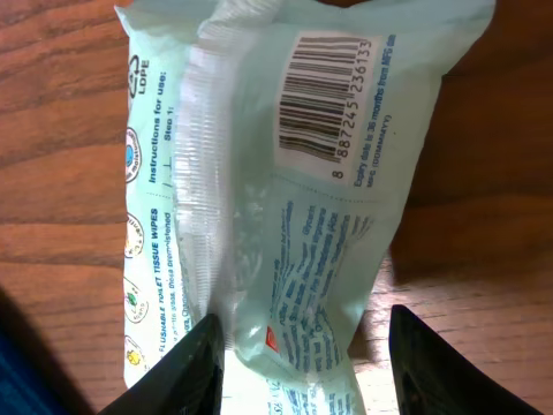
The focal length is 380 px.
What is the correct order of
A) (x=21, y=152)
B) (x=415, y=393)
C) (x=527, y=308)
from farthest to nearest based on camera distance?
(x=21, y=152), (x=527, y=308), (x=415, y=393)

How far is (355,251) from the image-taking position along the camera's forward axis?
0.281 ft

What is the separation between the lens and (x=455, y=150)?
0.304 feet

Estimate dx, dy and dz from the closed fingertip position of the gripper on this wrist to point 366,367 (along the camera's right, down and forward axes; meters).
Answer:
(0.024, 0.016, 0.021)

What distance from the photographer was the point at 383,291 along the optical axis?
10.8 centimetres

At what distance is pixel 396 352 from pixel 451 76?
0.07m

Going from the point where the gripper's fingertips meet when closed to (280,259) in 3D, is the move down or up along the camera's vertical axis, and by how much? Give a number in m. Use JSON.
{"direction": "up", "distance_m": 0.022}

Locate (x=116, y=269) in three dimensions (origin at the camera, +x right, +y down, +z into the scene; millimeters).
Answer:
(-53, 21, 127)

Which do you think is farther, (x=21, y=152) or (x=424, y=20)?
(x=21, y=152)

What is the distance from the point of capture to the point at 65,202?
0.12 meters

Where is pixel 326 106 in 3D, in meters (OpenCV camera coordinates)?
(0.011, -0.021, 0.077)

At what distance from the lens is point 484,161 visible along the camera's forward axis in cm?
9.2

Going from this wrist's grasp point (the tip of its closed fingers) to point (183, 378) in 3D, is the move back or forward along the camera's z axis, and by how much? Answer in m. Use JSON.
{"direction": "back", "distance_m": 0.027}

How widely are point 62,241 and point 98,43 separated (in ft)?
0.22

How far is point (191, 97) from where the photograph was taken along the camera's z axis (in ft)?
0.28

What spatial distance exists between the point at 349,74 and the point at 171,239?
2.29 inches

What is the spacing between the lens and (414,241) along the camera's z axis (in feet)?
0.33

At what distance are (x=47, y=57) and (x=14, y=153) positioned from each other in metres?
0.03

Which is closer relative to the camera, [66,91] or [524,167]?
[524,167]

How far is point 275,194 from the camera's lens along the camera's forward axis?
0.278ft

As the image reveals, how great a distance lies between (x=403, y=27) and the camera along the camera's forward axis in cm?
8.1

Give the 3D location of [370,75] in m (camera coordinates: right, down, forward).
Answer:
(0.019, -0.027, 0.076)

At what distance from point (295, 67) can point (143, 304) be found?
7.3 cm

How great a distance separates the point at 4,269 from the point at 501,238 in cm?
16.5

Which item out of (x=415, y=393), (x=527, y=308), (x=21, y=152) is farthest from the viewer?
(x=21, y=152)

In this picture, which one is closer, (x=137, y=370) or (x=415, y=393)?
(x=415, y=393)

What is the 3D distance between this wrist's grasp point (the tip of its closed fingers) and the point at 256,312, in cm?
1.4
